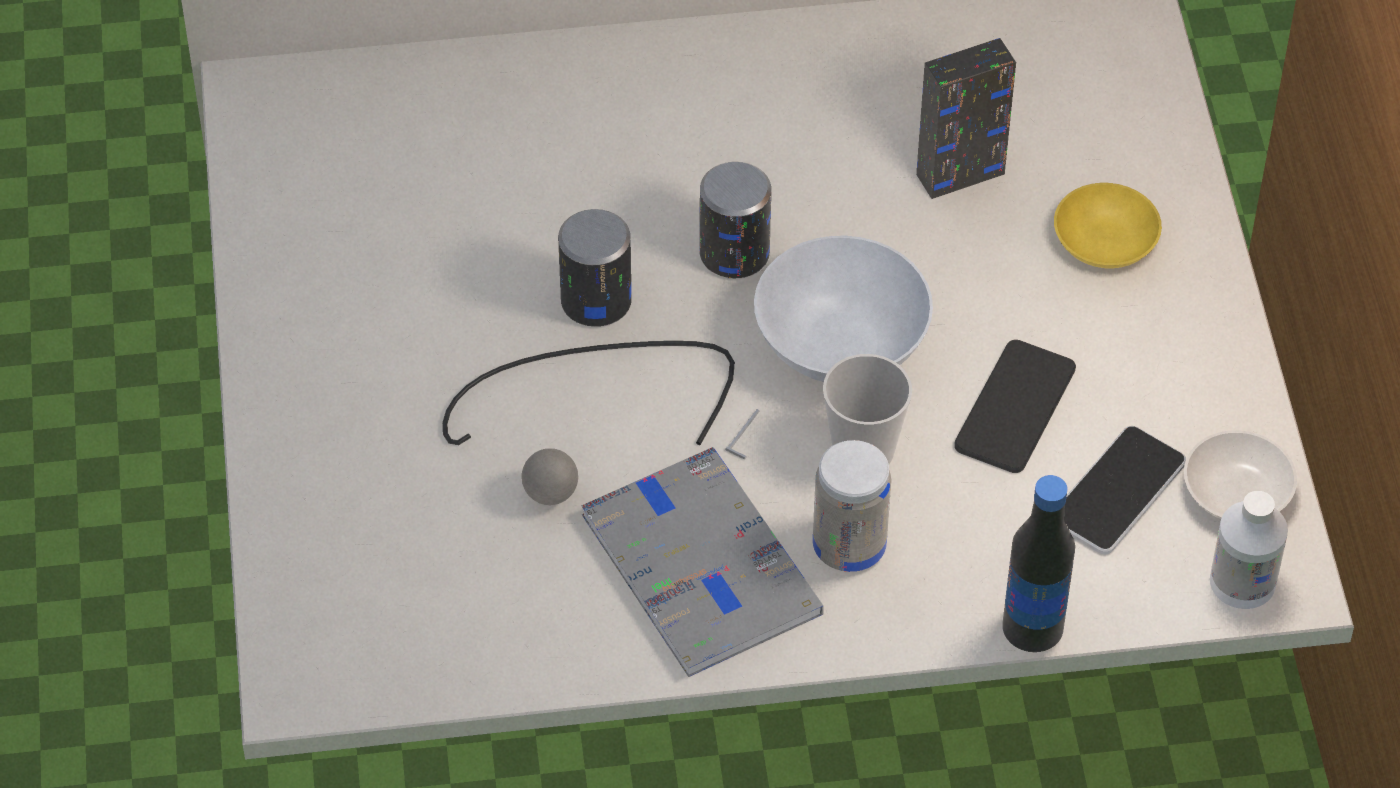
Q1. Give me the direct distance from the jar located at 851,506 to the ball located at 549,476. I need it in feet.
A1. 1.0 feet

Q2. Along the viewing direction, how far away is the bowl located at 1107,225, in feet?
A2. 13.0 feet

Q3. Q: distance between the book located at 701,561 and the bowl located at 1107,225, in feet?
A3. 2.0 feet

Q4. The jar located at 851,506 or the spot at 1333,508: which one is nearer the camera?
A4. the jar located at 851,506

